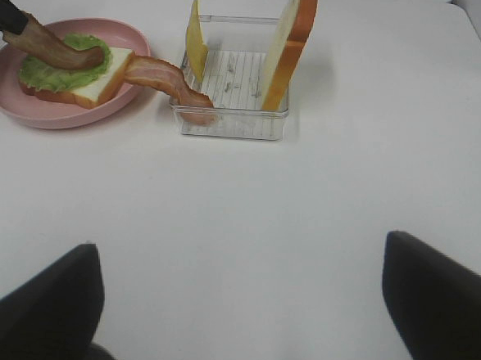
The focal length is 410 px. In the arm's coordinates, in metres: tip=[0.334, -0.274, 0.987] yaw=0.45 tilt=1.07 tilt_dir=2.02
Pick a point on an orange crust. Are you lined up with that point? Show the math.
Orange crust: pixel (304, 20)
Going straight down, the gripper lands: below the picture
Error right in the picture: about 0.073 m
Error up in the picture: about 0.309 m
Picture right, in the arm's axes = (cos(yaw), sin(yaw)) = (cos(0.45), sin(0.45)) = (0.900, 0.435)
Picture up, in the arm's axes = (-sin(yaw), cos(yaw)) = (-0.435, 0.900)
Move = error right * picture right + error up * picture up = 0.073 * (0.900, 0.435) + 0.309 * (-0.435, 0.900) = (-0.069, 0.310) m
Target = tip + move = (0.334, -0.274) + (-0.069, 0.310) = (0.265, 0.036) m
Length of the move = sqrt((-0.069)^2 + 0.310^2) = 0.318 m
Lined up (within 0.02 m)? 0.318 >= 0.02, so no
